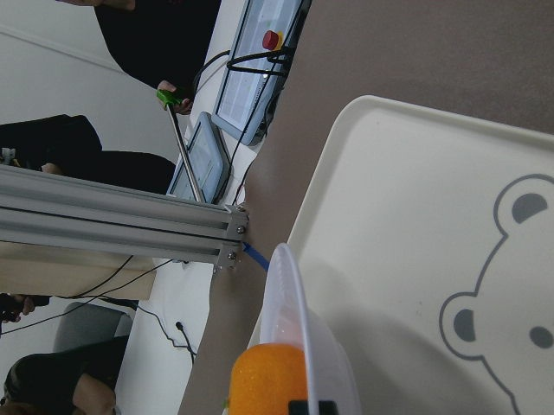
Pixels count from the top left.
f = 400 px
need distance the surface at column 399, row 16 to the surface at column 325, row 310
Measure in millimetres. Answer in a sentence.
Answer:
The estimated distance from the surface at column 325, row 310 to the surface at column 399, row 16 is 239 millimetres.
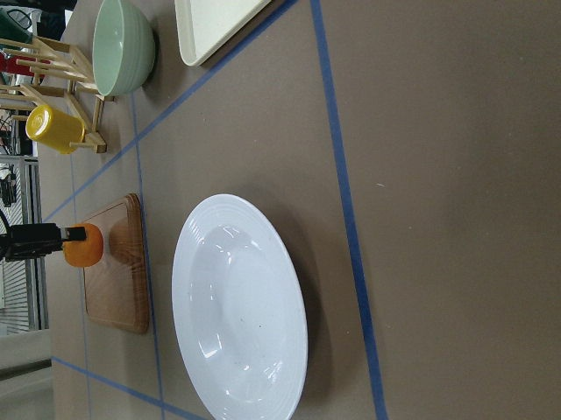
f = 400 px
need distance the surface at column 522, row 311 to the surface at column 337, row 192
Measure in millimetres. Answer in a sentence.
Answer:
The estimated distance from the surface at column 337, row 192 to the surface at column 522, row 311 is 147 millimetres.
